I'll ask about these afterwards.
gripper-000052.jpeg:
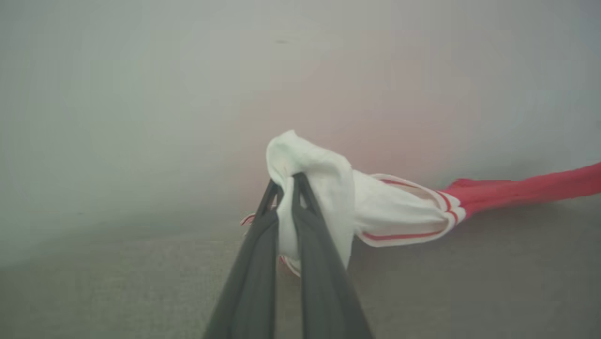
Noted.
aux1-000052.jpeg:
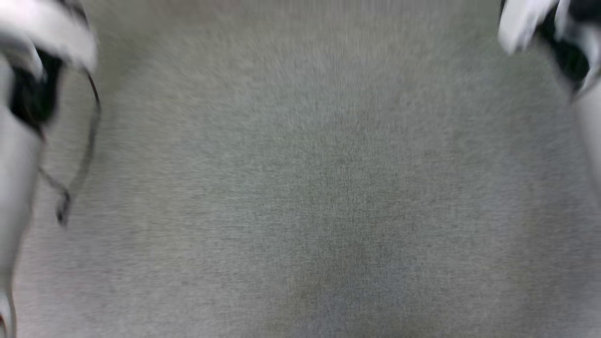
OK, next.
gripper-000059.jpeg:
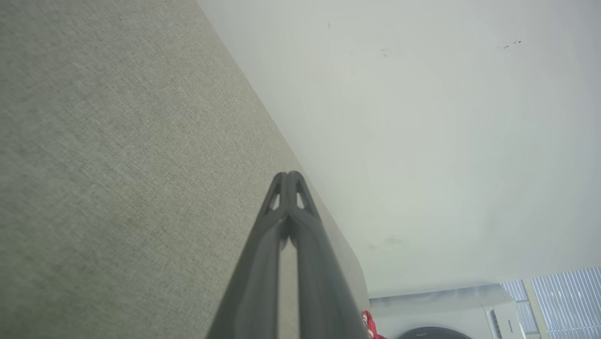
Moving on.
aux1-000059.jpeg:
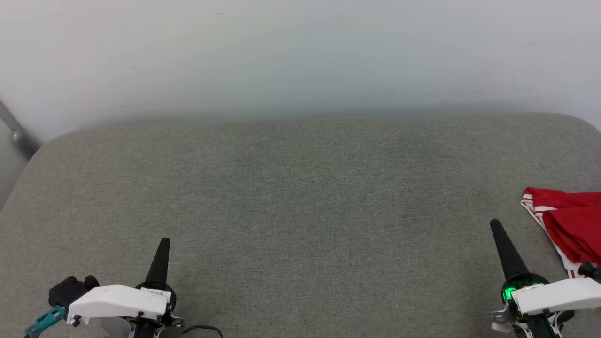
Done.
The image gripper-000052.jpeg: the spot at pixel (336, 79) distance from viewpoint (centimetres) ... 32.0
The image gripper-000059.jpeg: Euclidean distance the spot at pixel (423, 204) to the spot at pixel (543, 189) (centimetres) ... 37.9
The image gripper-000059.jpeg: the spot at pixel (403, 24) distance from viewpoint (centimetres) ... 48.6
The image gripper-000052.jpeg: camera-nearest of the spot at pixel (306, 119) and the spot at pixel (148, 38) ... spot at pixel (148, 38)
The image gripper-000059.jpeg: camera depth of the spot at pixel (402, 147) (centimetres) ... 66.7
